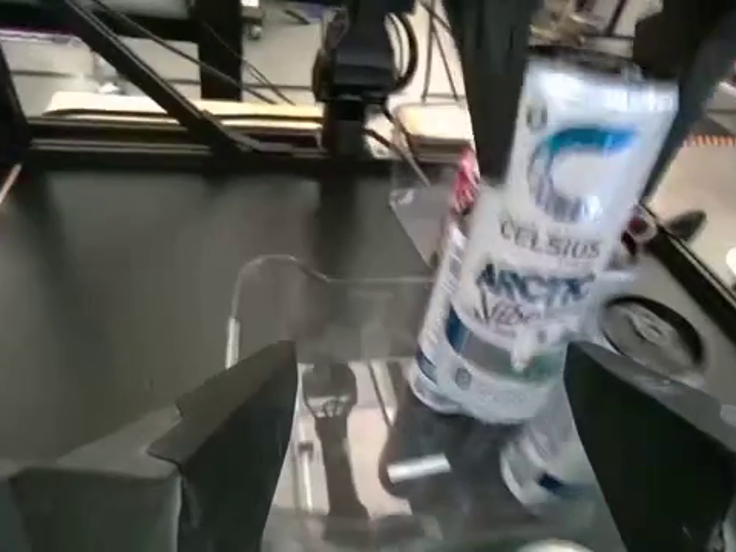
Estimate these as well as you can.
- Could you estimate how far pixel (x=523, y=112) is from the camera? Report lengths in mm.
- 170 millimeters
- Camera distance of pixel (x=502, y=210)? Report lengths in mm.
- 190 millimeters
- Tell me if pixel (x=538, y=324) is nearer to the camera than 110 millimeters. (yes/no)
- no
